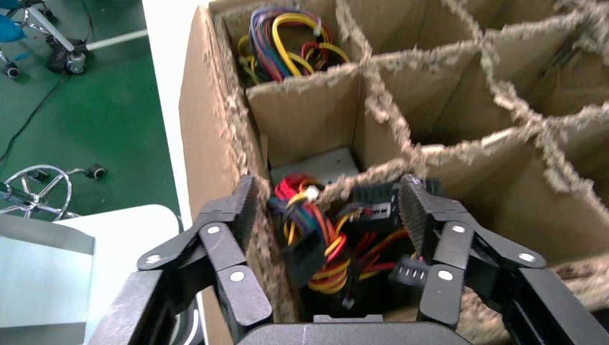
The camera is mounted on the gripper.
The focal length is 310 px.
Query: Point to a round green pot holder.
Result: I can't find the round green pot holder in this picture.
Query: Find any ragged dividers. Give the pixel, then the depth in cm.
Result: (380, 108), 21.8 cm
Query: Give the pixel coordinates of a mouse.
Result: I'd need a view that shows the mouse, and this one doesn't.
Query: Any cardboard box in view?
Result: yes
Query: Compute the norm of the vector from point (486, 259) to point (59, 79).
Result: 198.6 cm
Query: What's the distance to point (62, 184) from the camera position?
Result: 128.0 cm
